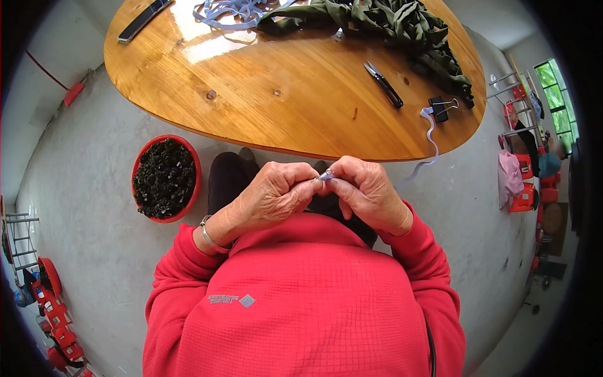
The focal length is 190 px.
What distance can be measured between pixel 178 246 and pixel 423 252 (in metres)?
0.358

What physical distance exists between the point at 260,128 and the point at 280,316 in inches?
9.02

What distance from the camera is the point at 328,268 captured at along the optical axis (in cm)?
20.4

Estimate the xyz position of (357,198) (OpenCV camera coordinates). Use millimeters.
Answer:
(79, 13, 213)

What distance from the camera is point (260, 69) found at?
26.0cm

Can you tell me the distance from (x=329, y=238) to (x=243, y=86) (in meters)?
0.262

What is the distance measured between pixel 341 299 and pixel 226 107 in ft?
0.938

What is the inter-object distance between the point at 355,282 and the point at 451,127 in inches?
14.42

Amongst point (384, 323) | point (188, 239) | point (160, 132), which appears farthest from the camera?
point (160, 132)

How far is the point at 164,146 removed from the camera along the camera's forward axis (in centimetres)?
79.7

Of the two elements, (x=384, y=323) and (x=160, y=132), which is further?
(x=160, y=132)

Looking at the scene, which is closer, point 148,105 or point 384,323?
point 384,323

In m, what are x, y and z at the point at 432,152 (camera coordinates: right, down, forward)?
(0.265, -0.065, 0.281)

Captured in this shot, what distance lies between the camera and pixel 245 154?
912 millimetres

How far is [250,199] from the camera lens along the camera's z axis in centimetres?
20.0

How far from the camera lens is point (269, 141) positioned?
0.846 ft

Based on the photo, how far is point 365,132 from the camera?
0.270 meters

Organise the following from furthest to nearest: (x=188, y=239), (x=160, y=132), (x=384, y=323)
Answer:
(x=160, y=132) > (x=188, y=239) > (x=384, y=323)

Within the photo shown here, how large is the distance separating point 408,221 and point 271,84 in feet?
0.884

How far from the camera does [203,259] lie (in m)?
0.231

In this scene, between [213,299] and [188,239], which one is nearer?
[213,299]

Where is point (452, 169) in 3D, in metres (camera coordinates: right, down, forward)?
(1.209, -0.135, 1.035)

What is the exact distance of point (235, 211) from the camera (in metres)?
0.207
